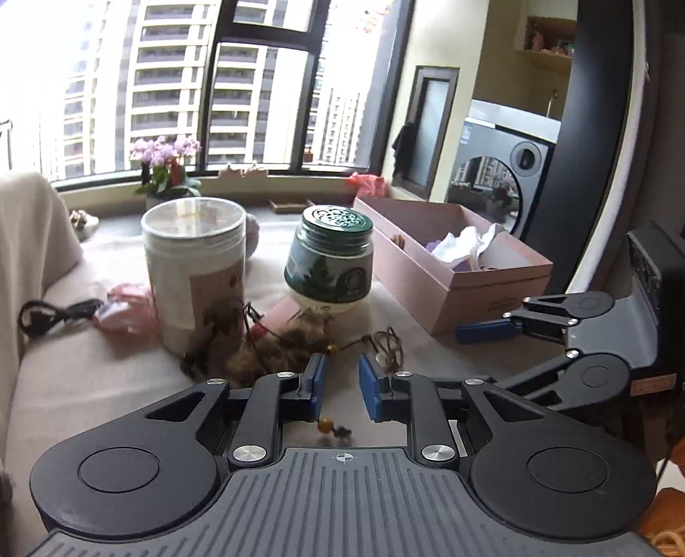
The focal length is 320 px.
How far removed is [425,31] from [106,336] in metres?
2.51

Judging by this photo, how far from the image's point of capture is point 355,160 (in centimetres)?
241.9

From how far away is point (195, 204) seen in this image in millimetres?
199

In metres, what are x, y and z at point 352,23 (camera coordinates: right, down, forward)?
(0.045, -1.845, 1.723)

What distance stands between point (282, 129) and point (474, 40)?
1415mm

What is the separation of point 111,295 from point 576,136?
1615mm

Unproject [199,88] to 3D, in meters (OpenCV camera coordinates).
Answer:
(-0.914, -1.218, 1.578)

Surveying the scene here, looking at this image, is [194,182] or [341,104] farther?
[341,104]

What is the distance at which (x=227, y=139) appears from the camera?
6.120 ft

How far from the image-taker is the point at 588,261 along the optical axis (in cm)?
104.5

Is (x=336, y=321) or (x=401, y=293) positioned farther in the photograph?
(x=401, y=293)

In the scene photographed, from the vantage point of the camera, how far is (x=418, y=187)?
2129mm

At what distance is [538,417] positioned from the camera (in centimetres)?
6.8

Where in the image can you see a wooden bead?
(326,425)

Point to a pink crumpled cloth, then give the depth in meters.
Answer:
(126, 309), 0.208 meters

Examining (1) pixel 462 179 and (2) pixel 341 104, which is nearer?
(1) pixel 462 179

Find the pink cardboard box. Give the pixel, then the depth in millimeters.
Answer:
(450, 300), 268 millimeters

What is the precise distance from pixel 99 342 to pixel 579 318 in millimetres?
356

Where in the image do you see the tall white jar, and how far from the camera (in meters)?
(195, 274), 0.178 meters

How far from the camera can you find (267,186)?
203.7 centimetres

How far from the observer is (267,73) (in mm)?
1725
